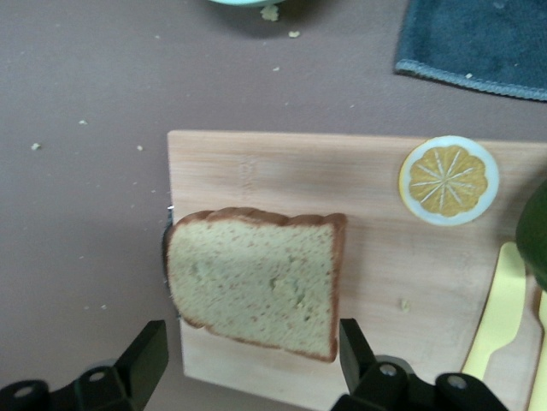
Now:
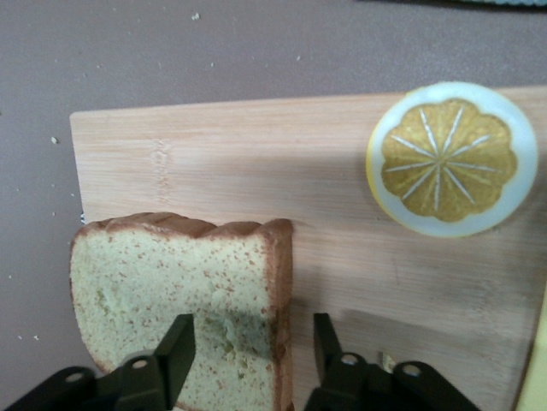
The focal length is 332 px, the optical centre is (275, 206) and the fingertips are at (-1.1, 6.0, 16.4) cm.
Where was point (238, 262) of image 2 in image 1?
[312, 242]
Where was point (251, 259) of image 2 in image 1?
[322, 239]
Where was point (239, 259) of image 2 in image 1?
[313, 239]
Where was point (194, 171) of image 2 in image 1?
[273, 179]
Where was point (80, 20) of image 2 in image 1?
[176, 60]
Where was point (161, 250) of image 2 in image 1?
[252, 234]
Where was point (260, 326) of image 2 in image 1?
[324, 283]
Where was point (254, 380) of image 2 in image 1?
[316, 320]
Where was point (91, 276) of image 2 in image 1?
[188, 253]
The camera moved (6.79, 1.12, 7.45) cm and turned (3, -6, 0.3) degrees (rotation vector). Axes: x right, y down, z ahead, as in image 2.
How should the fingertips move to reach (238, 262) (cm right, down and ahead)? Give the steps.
In image 1: (312, 242)
Lens distortion: small
Without the rotation = (312, 242) rotated by (-3, 6, -0.3) degrees = (348, 260)
Shift in x = 348 - 238 = 110 px
Pixels from centre = 348 - 275 = 73 px
Depth = (focal length * move right - pixels from centre * move ahead) / shift = (332 * 6.79 - 73 * 7.45) / 110 = (2254.28 - 543.85) / 110 = 1710.43 / 110 = 15.5 cm
Right of the camera = (x - centre x) * depth / focal length = (238 - 275) * 15.5 / 332 = -1.7 cm
Down from the camera = (y - centre y) * depth / focal length = (262 - 206) * 15.5 / 332 = 2.6 cm
From the fingertips = (right, down, depth) - fingertips = (-1.7, 2.6, 15.5) - (-1.1, 6.0, 16.4) = (-0.6, -3.4, -0.9) cm
Between the fingers? no
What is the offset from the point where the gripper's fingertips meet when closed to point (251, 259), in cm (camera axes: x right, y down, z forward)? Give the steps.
In image 1: (322, 239)
Lens distortion: small
Without the rotation = (322, 239) rotated by (-3, 6, -0.3) degrees = (359, 257)
Shift in x = 359 - 251 = 108 px
Pixels from centre = 359 - 275 = 84 px
Depth = (focal length * move right - pixels from centre * move ahead) / shift = (332 * 6.79 - 84 * 7.45) / 108 = (2254.28 - 625.8) / 108 = 1628.48 / 108 = 15.1 cm
Right of the camera = (x - centre x) * depth / focal length = (251 - 275) * 15.1 / 332 = -1.1 cm
Down from the camera = (y - centre y) * depth / focal length = (259 - 206) * 15.1 / 332 = 2.4 cm
From the fingertips = (right, down, depth) - fingertips = (-1.1, 2.4, 15.1) - (-1.1, 6.0, 16.4) = (0.0, -3.6, -1.3) cm
Between the fingers? no
